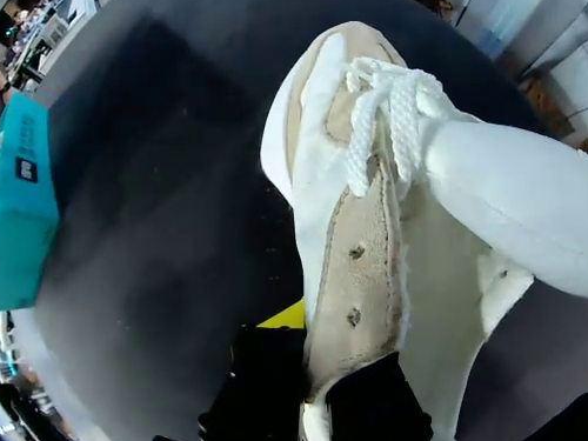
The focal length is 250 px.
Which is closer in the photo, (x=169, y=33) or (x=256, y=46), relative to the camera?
(x=256, y=46)

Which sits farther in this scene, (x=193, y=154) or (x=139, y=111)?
(x=139, y=111)

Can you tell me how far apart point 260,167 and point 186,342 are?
20.4 cm

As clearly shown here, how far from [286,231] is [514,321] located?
0.275 metres

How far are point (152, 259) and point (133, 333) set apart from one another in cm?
10.9

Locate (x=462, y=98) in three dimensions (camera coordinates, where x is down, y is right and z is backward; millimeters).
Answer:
(-137, 188, -208)

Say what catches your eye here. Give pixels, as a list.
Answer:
- shoe (414, 213)
- teal box (14, 201)

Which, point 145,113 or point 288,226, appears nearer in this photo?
point 288,226

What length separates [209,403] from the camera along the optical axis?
0.729 ft

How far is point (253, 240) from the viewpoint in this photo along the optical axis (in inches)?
8.99

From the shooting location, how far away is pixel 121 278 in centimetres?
25.0

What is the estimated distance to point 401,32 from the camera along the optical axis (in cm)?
22.4

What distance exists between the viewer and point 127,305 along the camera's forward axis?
0.809ft

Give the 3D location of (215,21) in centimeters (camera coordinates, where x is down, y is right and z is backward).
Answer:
(-28.7, -12.5, -26.7)

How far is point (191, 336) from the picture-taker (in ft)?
0.758

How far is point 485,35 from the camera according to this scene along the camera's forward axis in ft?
1.098

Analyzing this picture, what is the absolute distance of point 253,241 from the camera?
0.749 ft

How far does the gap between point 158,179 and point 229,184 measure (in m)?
0.094
